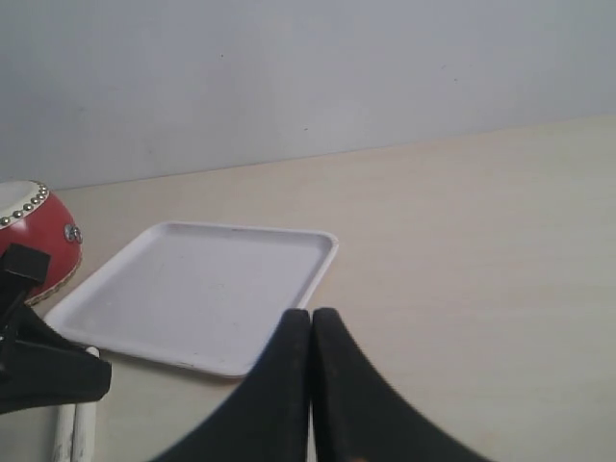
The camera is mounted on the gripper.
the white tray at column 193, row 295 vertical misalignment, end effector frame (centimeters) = down by 17.0
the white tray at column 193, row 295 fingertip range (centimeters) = 37.5
